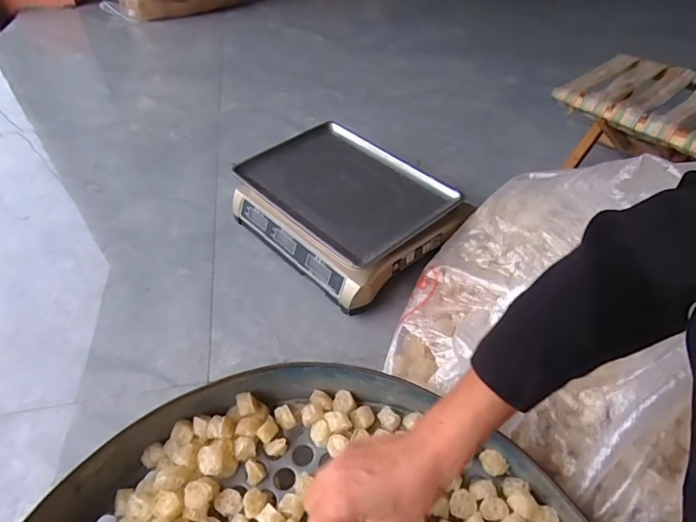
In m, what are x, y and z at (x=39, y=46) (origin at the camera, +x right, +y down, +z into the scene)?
(-1.006, -0.702, 1.479)

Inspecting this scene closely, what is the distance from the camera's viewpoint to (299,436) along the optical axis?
528mm

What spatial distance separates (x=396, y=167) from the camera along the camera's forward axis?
786 millimetres

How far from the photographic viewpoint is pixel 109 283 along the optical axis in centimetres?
74.7

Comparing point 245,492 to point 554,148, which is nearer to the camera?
point 245,492

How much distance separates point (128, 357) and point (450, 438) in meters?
0.500

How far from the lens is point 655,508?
0.408m

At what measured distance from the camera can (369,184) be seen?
0.764m

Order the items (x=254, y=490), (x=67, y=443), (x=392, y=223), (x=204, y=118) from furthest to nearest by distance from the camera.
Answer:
(x=204, y=118), (x=392, y=223), (x=67, y=443), (x=254, y=490)

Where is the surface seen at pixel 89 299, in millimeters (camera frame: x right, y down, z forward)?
(-412, 62, 723)

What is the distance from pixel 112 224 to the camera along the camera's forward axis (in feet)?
2.849

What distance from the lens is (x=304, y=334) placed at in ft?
2.219

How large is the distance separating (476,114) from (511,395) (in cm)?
98.0

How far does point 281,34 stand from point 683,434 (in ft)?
5.517

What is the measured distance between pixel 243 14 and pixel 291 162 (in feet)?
3.866

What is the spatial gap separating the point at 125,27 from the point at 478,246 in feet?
5.221

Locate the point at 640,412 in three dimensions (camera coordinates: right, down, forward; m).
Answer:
(0.263, 0.136, 0.407)

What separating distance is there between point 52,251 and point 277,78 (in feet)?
2.458

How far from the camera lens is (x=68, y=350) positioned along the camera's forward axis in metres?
0.662

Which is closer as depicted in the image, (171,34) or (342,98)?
(342,98)

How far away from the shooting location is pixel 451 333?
1.962 feet

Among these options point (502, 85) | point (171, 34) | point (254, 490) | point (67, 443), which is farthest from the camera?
point (171, 34)

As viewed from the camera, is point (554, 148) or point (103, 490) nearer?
point (103, 490)
